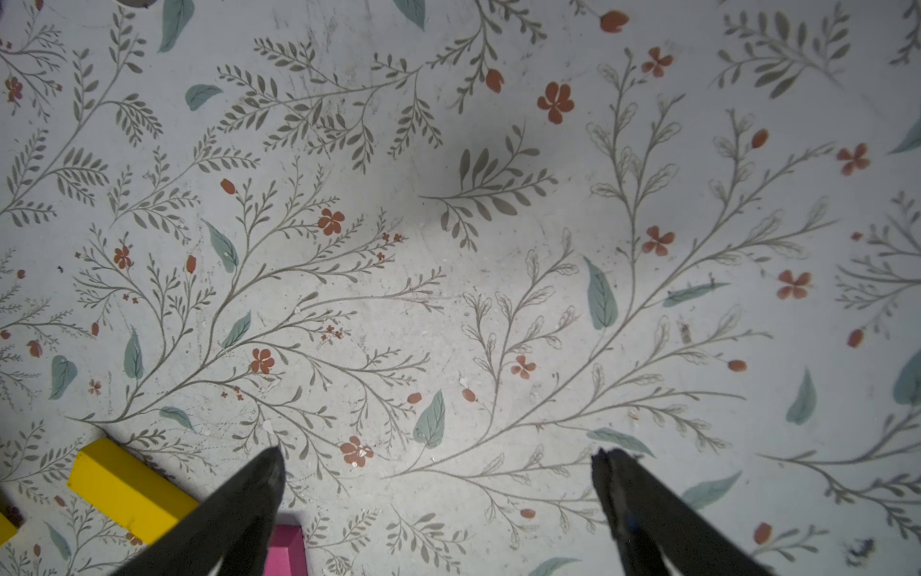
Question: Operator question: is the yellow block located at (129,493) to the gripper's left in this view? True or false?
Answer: True.

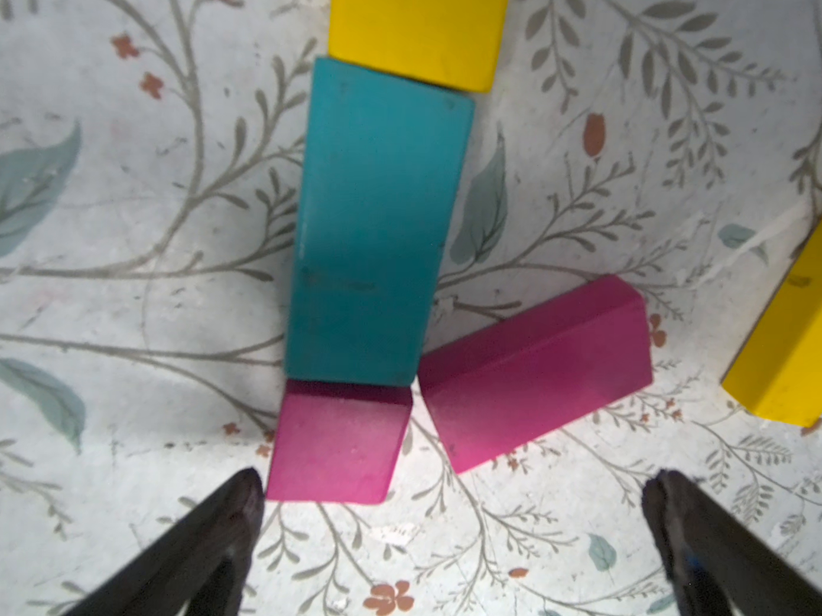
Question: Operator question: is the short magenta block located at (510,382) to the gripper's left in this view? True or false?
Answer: False.

